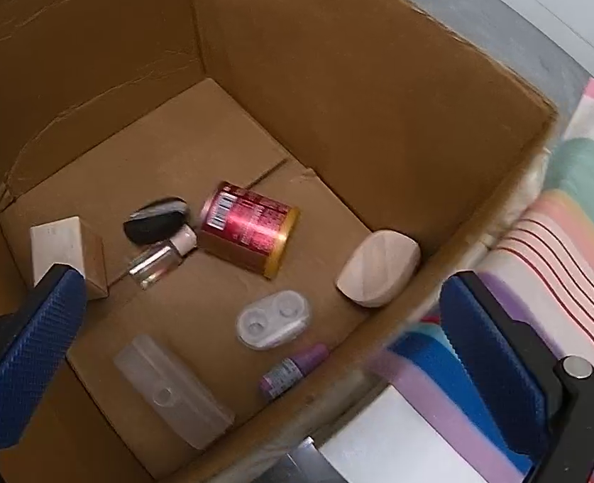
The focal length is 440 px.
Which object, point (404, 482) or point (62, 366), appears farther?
point (62, 366)

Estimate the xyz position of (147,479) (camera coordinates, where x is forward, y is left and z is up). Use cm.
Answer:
(27.4, 10.1, -17.9)

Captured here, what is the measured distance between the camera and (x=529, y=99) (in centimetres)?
16.4

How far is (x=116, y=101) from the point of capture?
368 millimetres

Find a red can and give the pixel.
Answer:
(251,227)

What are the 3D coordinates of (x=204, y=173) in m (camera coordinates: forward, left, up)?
(0.379, 0.082, 0.059)

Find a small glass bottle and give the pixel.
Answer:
(162,258)

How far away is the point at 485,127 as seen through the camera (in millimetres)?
195

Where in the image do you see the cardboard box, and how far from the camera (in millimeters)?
[400, 41], 201 millimeters

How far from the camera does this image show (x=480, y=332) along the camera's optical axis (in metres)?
0.095

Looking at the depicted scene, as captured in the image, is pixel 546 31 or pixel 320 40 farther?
pixel 546 31

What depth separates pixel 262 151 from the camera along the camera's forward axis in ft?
1.277

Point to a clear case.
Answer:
[173,400]

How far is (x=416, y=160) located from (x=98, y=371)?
277 mm

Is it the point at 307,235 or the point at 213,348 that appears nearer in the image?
the point at 213,348

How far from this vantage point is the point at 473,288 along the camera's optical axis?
0.343 feet

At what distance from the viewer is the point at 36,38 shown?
25.7 centimetres

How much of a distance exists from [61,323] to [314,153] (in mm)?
287

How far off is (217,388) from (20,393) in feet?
0.830

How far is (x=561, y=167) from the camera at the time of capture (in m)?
0.357

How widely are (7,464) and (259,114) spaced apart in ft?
1.123
